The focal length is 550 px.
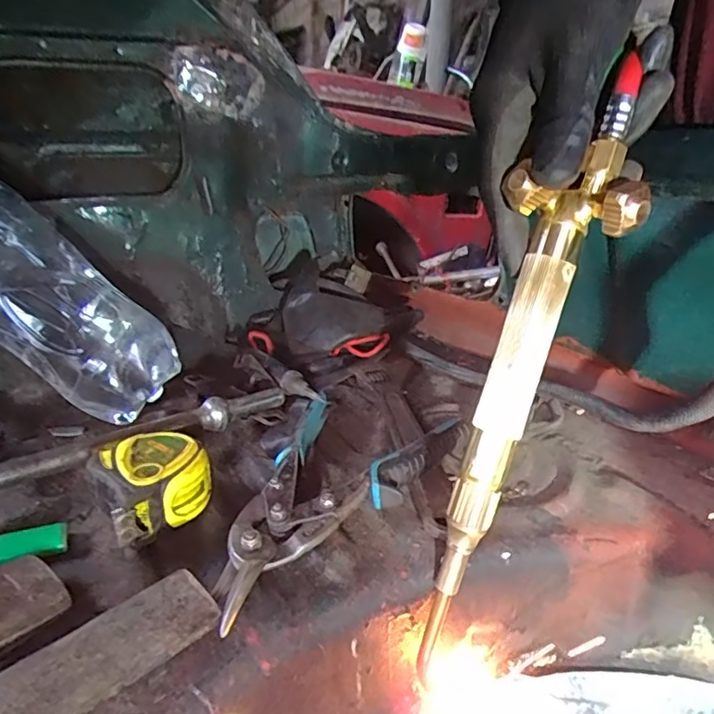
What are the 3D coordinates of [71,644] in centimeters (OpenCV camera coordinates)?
(-12.4, 12.5, 23.9)

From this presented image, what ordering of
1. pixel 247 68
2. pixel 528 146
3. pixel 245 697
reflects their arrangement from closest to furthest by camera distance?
pixel 245 697 < pixel 528 146 < pixel 247 68

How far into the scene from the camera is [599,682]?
0.37 m

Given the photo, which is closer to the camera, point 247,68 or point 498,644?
point 498,644

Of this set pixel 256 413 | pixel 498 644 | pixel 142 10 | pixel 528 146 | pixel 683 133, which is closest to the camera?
pixel 528 146

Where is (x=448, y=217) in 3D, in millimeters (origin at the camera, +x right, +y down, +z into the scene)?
(299, -457, 1792)

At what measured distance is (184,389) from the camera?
0.51 m

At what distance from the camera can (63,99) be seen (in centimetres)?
54.7

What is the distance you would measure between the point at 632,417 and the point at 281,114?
48.0 cm

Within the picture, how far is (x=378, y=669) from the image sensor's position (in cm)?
32.2

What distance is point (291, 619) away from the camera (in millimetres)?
287

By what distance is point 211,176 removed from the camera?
587mm

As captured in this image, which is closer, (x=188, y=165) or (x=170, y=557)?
(x=170, y=557)

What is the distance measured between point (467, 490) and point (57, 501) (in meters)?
0.26

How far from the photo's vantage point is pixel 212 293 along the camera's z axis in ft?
2.03

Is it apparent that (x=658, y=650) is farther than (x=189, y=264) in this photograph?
No

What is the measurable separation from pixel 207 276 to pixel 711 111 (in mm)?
478

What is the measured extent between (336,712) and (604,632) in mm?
189

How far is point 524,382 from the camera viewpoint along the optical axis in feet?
1.00

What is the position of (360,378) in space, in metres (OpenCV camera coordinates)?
(0.004, 0.021, 0.542)

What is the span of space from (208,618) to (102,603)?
0.06m

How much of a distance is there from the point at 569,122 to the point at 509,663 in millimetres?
335

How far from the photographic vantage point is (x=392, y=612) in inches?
12.44
